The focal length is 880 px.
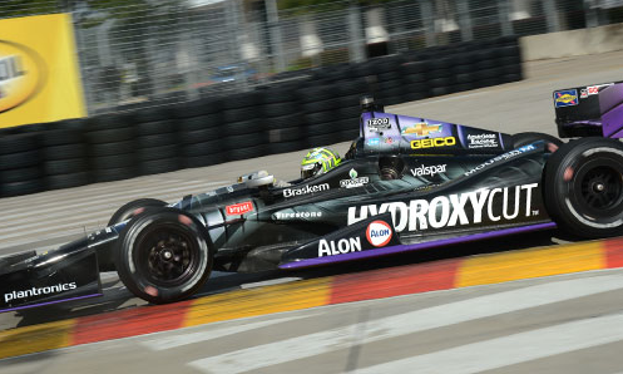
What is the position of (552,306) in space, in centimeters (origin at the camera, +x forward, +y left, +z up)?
(491, -134, -66)

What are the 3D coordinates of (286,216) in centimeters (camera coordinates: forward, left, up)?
(640, 18, -21)

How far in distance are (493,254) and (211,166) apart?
8508 millimetres

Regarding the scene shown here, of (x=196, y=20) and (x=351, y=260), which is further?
(x=196, y=20)

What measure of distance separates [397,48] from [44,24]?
1289cm

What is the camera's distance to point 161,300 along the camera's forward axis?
19.6ft

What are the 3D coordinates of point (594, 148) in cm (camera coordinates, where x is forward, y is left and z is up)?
(626, -200, 27)

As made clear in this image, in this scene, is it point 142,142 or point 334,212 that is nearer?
point 334,212

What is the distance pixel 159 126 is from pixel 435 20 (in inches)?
559

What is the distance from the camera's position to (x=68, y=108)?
15007 mm

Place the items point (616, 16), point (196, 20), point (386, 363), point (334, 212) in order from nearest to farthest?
point (386, 363) → point (334, 212) → point (196, 20) → point (616, 16)

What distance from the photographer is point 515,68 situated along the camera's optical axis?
69.8 ft

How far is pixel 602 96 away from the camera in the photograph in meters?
7.11

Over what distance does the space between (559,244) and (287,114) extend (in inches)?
344

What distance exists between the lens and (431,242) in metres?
6.22

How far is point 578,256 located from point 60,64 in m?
11.3

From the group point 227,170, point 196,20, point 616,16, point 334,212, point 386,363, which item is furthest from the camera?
point 616,16

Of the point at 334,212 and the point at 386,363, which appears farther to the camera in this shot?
the point at 334,212

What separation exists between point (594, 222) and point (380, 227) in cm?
154

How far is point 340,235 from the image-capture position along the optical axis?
20.1 feet

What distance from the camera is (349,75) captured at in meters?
18.3

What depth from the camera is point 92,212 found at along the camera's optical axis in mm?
11129

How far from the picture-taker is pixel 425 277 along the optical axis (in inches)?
229
